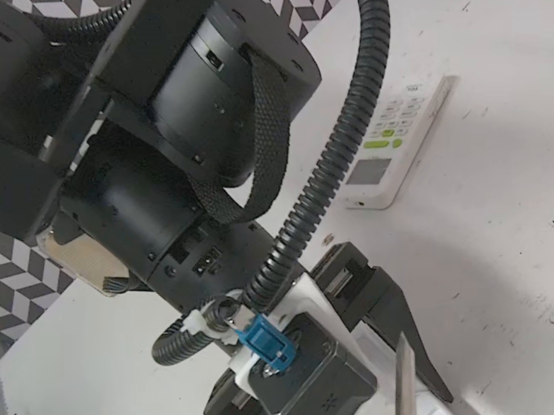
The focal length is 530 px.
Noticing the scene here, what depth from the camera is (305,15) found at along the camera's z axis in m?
0.80

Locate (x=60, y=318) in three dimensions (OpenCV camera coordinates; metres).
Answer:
(-0.236, 0.125, 0.642)

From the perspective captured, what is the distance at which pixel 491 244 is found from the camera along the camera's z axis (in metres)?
0.33

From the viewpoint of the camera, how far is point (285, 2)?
783 millimetres

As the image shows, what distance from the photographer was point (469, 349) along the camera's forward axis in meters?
0.29

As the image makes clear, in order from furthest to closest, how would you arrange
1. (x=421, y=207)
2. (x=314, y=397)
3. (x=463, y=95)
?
1. (x=463, y=95)
2. (x=421, y=207)
3. (x=314, y=397)

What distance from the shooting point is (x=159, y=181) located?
225 mm

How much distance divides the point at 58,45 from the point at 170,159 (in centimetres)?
6.0

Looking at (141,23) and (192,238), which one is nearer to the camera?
(141,23)

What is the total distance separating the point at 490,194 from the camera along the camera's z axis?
36.0 centimetres

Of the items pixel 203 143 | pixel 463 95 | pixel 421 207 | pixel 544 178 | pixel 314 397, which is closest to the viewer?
pixel 314 397

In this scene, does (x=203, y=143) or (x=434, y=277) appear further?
(x=434, y=277)

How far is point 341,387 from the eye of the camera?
184 millimetres

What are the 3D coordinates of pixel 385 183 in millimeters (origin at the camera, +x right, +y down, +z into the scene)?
(91, -16, 426)

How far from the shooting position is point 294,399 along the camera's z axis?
0.18 metres

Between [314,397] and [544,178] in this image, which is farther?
[544,178]

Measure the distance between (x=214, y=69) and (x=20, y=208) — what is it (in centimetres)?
8.4

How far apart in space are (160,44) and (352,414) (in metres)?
0.14

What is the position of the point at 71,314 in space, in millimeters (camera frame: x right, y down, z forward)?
(-220, 119, 630)

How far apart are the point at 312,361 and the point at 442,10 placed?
0.51 meters

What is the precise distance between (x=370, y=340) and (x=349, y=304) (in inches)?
0.79

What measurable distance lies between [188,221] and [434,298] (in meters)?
0.18

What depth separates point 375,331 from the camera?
0.23 metres
